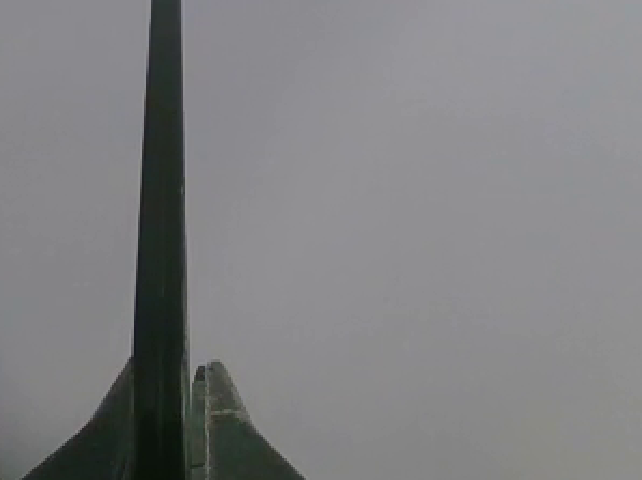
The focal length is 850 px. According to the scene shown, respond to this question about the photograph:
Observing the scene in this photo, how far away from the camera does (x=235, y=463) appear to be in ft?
0.312

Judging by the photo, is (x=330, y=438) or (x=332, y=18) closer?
(x=332, y=18)

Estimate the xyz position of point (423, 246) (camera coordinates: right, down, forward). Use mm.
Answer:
(79, 6, 683)

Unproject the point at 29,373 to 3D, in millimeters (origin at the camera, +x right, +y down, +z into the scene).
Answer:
(-248, 114, 692)

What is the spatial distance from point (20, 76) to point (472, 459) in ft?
1.596

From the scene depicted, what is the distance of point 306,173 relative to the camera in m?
0.671

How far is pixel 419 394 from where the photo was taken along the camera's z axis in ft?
2.318

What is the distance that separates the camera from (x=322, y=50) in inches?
25.78

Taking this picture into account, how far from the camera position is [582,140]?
2.195 feet

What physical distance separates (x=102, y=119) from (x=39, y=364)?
0.214m

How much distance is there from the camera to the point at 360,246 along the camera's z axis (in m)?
0.682

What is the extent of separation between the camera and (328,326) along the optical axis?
0.694 m

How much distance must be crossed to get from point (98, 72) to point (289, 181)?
17.5 cm

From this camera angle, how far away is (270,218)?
67.7 cm

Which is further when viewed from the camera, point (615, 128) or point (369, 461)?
point (369, 461)

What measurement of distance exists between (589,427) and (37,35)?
547 millimetres

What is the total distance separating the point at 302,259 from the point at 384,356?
10.5cm

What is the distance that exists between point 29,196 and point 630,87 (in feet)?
1.550

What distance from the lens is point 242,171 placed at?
67.0 cm

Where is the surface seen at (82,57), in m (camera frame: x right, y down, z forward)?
(-0.188, -0.145, 0.655)
